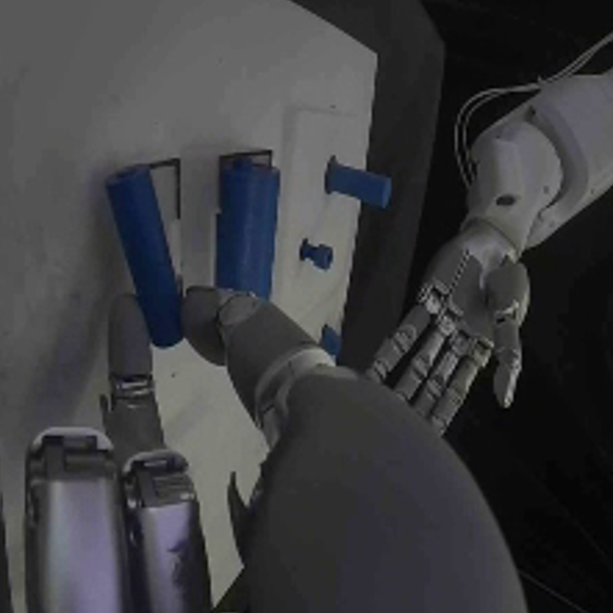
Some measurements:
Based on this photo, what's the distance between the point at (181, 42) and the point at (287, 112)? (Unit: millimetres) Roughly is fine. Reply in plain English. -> Between the point at (181, 42) and the point at (287, 112), the distance is 92 mm.
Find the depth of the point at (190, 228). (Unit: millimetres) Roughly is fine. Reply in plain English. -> The distance from the camera to the point at (190, 228) is 174 mm.
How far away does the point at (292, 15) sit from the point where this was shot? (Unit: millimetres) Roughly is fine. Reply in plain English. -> The range from the camera to the point at (292, 15) is 214 mm.
